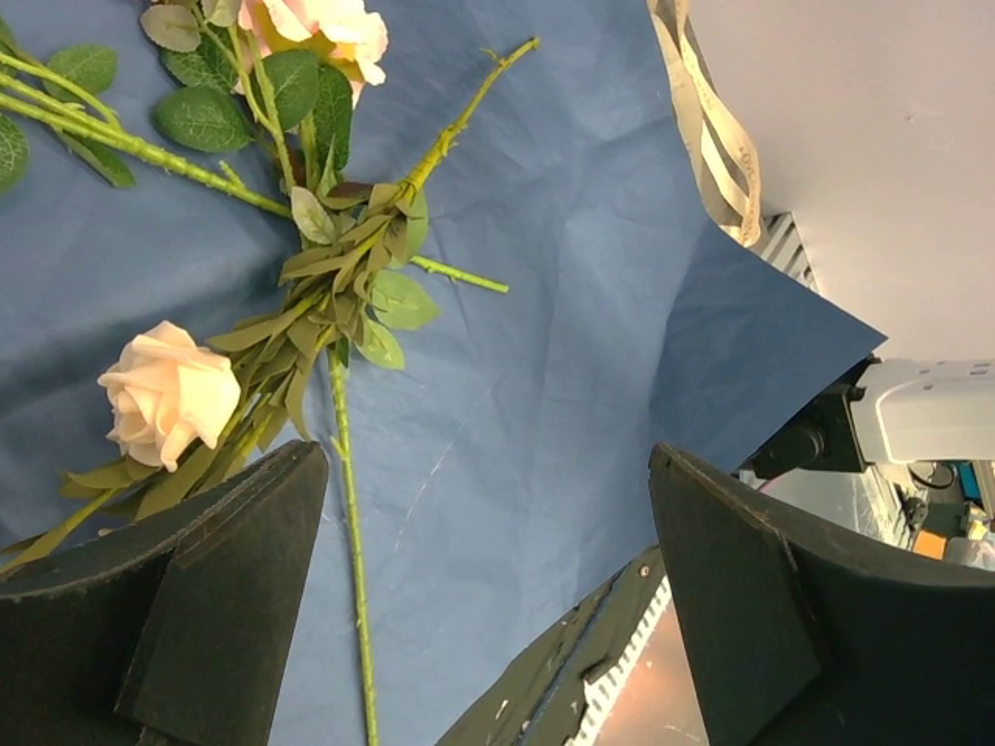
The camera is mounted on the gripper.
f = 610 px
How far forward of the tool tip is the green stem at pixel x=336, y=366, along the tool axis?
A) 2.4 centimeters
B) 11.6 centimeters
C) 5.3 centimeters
B) 11.6 centimeters
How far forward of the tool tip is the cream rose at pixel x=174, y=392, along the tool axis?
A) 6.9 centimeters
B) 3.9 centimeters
B) 3.9 centimeters
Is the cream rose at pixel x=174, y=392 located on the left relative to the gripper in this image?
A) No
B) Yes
B) Yes
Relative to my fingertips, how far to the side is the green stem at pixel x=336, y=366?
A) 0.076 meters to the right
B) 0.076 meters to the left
B) 0.076 meters to the left
